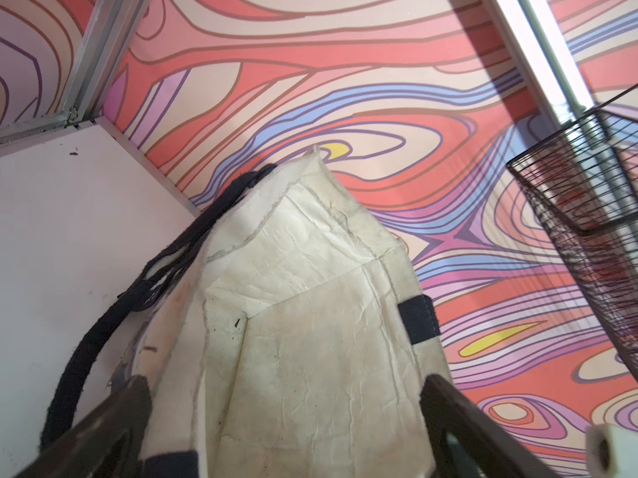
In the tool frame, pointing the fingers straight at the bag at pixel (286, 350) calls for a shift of 0.4 cm right and 16.3 cm down.
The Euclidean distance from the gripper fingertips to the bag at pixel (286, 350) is 23.1 cm.
